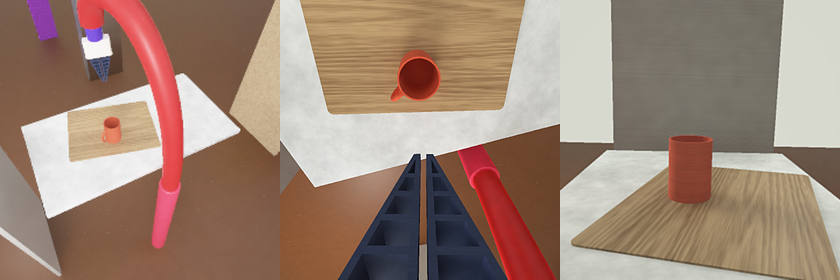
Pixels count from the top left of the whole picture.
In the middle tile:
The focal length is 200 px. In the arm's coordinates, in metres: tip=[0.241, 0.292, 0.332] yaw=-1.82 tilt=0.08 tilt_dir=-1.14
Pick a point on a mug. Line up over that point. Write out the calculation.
Mug: at (417, 77)
Where the gripper would land: (413, 70)
Error right in the image: about 0.007 m
Error up in the image: about -0.014 m
Image right, in the arm's axes = (cos(yaw), sin(yaw)) = (cos(-1.82), sin(-1.82)) = (-0.247, -0.969)
Image up, in the arm's axes = (-sin(yaw), cos(yaw)) = (0.969, -0.247)
Move = error right * image right + error up * image up = 0.007 * (-0.247, -0.969) + (-0.014) * (0.969, -0.247) = (-0.015, -0.003) m
Target = tip + move = (0.241, 0.292) + (-0.015, -0.003) = (0.226, 0.289) m
Length of the move = sqrt((-0.015)^2 + (-0.003)^2) = 0.015 m
Lined up before moving (within 0.02 m)? 0.015 < 0.02, so yes
